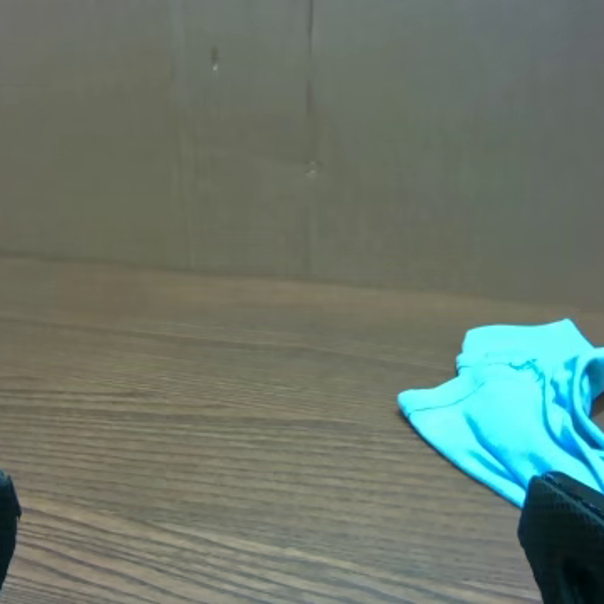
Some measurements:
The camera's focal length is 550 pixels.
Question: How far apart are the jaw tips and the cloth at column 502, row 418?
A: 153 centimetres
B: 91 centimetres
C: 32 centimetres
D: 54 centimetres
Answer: C: 32 centimetres

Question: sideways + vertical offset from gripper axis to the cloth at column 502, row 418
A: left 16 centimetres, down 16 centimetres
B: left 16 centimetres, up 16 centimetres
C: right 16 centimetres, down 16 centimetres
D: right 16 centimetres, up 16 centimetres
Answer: C: right 16 centimetres, down 16 centimetres

